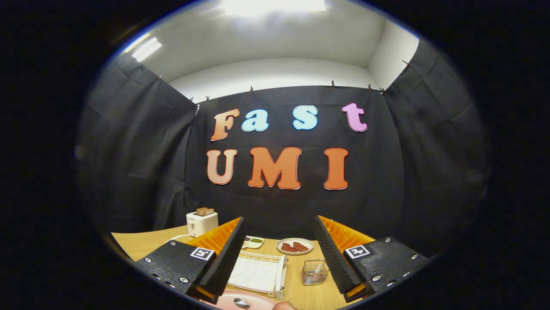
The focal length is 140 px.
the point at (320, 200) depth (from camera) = 790mm
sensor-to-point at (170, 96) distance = 908mm
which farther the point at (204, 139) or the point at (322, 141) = the point at (204, 139)
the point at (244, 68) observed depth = 1534mm
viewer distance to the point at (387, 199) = 678mm
